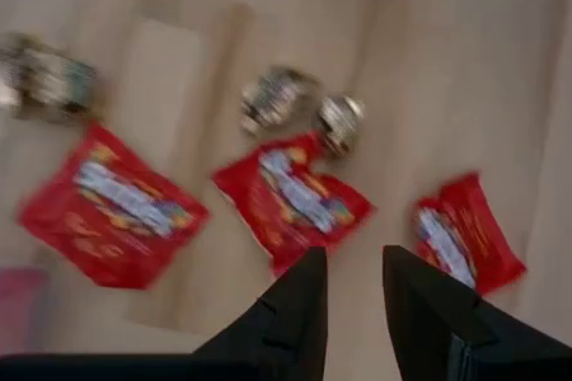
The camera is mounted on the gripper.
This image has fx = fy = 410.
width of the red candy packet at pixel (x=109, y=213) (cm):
8
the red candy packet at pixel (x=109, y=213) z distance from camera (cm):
23
